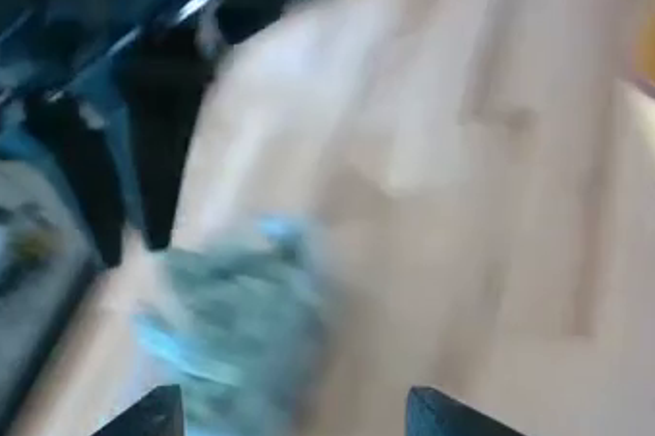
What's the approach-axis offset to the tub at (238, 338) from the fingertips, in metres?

The fingertips would draw even with the tub at (238, 338) after a forward move of 0.195 m.

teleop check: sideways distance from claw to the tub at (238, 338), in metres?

The lateral move that lines the hand up with the tub at (238, 338) is 0.011 m to the left.

